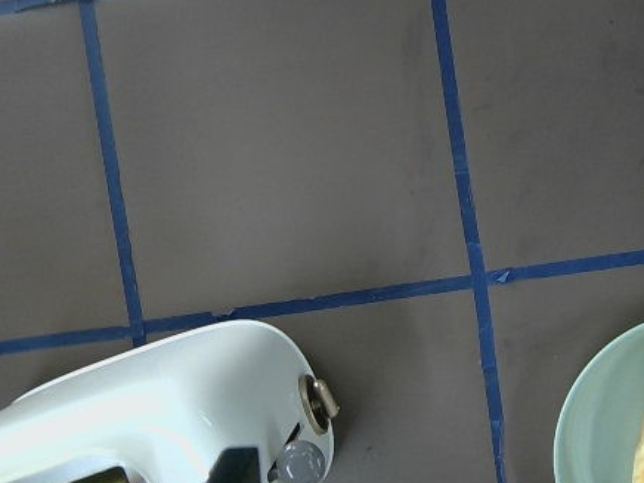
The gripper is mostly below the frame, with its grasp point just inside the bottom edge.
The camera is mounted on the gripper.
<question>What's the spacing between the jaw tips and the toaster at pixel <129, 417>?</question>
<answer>23.0 centimeters.</answer>
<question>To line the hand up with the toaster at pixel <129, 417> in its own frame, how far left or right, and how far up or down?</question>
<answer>Left: 15.0 centimeters / down: 5.7 centimeters.</answer>
